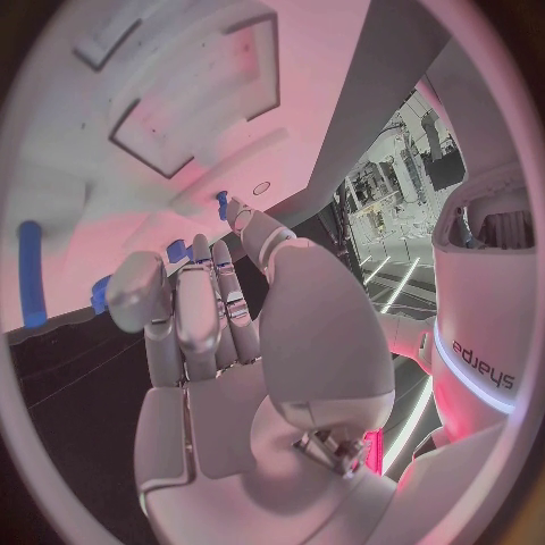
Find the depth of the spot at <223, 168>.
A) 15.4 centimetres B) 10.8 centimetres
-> B
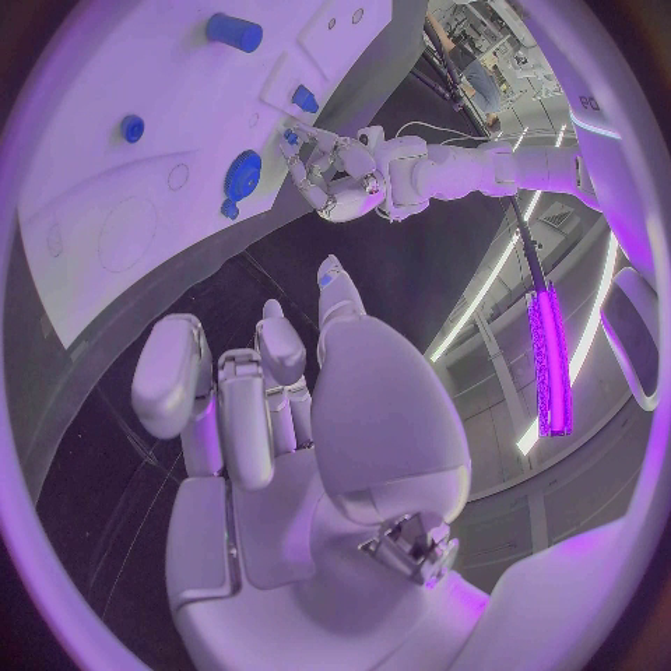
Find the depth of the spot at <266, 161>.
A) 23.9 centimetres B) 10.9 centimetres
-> A
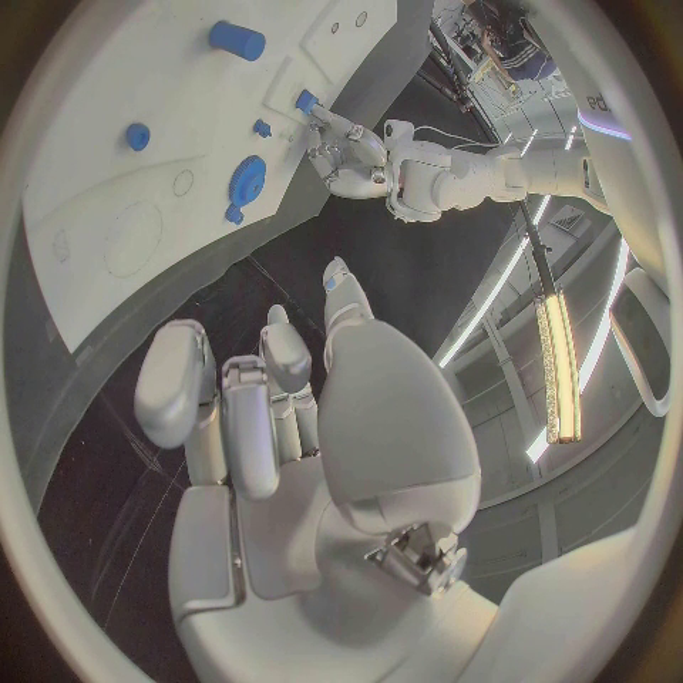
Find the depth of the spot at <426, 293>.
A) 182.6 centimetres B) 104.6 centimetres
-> B
